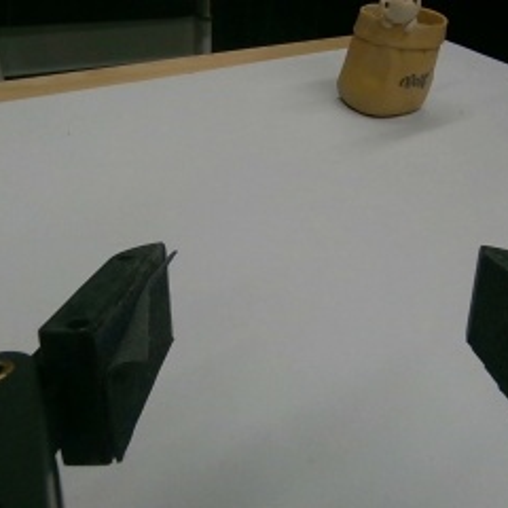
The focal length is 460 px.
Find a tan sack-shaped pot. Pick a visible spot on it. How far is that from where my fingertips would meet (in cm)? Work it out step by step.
Where the fingertips would meet: pixel (314, 285), depth ≈ 11.4 cm
Tan sack-shaped pot: pixel (386, 79), depth ≈ 38.7 cm
Forward = object depth - fingertip depth = 38.7 - 11.4 = 27.3 cm
Right of the fingertips ≈ 8.4 cm
Down from the fingertips ≈ -15.5 cm
Total distance = sqrt(forward^2 + right^2 + down^2) = sqrt(27.3^2 + 8.4^2 + (-15.5)^2) = 32.5 cm
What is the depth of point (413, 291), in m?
0.246
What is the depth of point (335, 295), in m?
0.237
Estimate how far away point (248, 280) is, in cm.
24.0
